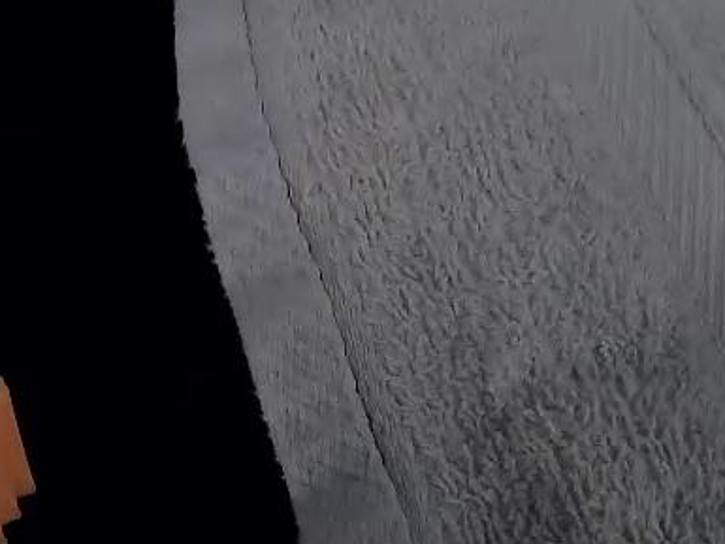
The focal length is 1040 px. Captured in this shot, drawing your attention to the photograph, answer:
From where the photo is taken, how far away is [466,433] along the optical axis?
0.14m

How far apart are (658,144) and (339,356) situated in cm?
6.4

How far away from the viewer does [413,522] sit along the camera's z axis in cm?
13.8

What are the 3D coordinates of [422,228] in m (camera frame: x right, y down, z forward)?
(0.009, -0.007, 0.158)

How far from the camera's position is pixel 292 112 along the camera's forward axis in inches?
6.56

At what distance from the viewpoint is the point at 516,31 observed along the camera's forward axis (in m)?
0.17

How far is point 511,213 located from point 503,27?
1.45 inches

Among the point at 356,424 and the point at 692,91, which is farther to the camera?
the point at 692,91

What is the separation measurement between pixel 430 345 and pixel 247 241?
32 millimetres

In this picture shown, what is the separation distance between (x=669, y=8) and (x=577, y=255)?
0.06 meters

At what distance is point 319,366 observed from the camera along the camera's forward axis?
0.15 m

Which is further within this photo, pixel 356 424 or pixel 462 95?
pixel 462 95

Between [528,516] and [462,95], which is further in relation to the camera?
[462,95]

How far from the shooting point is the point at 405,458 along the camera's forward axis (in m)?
0.14

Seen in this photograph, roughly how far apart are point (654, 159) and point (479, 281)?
0.04 meters

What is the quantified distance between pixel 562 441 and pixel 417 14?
78mm

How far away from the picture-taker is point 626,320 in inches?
5.99

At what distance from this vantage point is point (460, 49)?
0.17m

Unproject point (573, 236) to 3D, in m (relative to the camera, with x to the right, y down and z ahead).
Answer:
(0.032, -0.005, 0.158)

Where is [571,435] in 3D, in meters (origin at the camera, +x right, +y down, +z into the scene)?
(0.029, 0.023, 0.144)

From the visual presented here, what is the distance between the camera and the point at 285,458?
14.2cm
